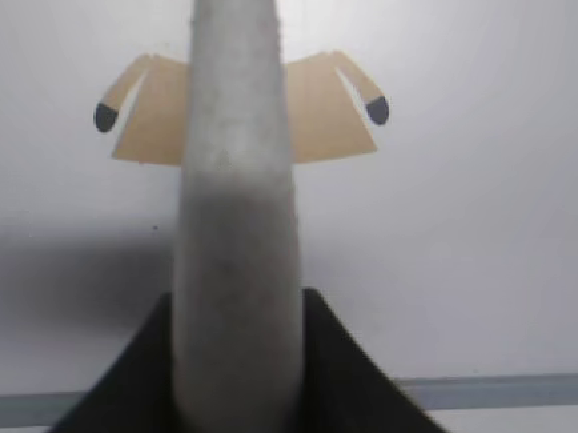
The camera's distance to the point at [504, 36] comes out to 149 mm.
From the lens, the point at [466, 252] is about 156 mm away.
When the point at [175, 365] and the point at [577, 379] are compared by distance to the camera, the closer is the point at [175, 365].
By my estimate, the point at [366, 324] is 157 mm from the camera.
